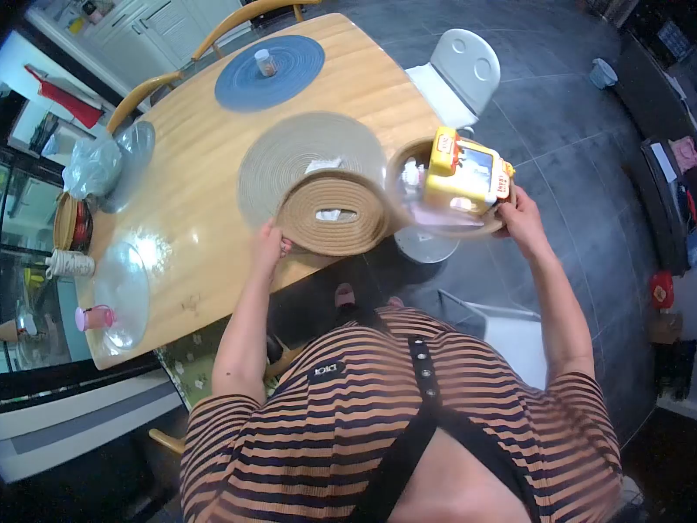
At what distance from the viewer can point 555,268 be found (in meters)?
0.29

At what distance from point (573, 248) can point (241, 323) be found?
160.0 cm

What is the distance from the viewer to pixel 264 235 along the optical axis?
47.2cm

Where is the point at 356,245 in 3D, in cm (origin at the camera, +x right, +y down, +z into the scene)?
(1.5, -3.1, 52.1)

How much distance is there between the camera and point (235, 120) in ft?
2.00

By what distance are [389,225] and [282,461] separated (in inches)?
18.12

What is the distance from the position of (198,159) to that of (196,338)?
62.8 centimetres

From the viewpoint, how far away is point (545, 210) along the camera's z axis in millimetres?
1183

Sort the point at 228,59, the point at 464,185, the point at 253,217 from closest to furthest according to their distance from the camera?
1. the point at 464,185
2. the point at 253,217
3. the point at 228,59

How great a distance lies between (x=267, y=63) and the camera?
576 mm

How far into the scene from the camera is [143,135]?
0.65 meters

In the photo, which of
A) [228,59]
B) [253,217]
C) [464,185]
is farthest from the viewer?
[228,59]

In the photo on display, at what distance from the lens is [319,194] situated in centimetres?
53.5

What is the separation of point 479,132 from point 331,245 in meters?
1.30

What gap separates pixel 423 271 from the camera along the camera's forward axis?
126.5cm

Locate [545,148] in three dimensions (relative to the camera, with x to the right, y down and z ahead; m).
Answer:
(1.134, -0.658, 1.148)

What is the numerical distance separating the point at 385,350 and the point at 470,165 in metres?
0.27

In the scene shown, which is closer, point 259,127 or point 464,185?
point 464,185

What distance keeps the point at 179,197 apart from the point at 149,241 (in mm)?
160

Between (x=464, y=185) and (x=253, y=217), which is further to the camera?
(x=253, y=217)

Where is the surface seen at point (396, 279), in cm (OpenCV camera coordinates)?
(22.3, 8.2, 124.6)

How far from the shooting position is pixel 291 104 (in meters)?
0.60
